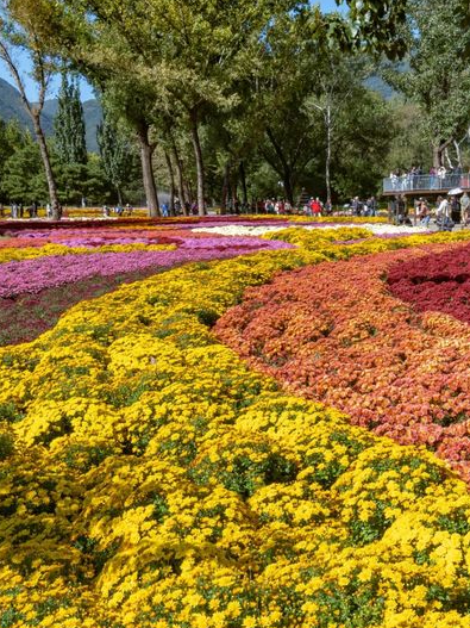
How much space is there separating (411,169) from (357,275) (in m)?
70.5

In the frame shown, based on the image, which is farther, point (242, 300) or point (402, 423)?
point (242, 300)

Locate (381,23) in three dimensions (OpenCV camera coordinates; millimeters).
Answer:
(1451, -2855, 6523)

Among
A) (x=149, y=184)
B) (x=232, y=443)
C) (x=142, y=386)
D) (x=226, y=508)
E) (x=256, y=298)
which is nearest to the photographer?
(x=226, y=508)

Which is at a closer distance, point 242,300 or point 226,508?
point 226,508

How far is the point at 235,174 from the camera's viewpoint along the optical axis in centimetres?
6099

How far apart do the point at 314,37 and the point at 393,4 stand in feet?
2.82

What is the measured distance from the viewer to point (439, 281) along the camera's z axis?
1186cm

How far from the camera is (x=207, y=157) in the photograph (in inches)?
2327

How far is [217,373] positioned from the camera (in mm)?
7353

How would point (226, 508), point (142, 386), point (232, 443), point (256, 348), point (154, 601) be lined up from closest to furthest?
point (154, 601), point (226, 508), point (232, 443), point (142, 386), point (256, 348)

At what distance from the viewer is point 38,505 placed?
5.21 m

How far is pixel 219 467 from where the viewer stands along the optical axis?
207 inches

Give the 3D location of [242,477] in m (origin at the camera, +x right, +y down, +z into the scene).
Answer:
(0.06, 1.32, 5.23)

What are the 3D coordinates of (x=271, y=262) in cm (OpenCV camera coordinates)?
(85, -114, 1481)

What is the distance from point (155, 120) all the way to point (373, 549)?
138 feet

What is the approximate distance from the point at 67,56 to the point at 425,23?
2280cm

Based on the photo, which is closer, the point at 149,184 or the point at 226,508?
the point at 226,508

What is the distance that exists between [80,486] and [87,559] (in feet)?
3.04

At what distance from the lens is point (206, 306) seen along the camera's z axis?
10.6m

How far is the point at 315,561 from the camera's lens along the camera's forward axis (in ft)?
12.7

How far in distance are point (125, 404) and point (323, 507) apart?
302cm

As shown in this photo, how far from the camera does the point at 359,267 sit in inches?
531
